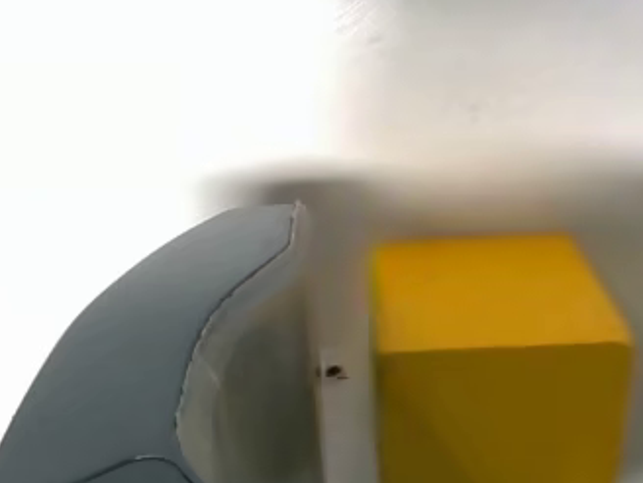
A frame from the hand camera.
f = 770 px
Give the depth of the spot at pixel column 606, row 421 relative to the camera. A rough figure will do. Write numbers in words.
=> twelve centimetres
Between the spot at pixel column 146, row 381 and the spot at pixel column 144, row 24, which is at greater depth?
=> the spot at pixel column 144, row 24
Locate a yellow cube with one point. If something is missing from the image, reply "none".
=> column 493, row 372
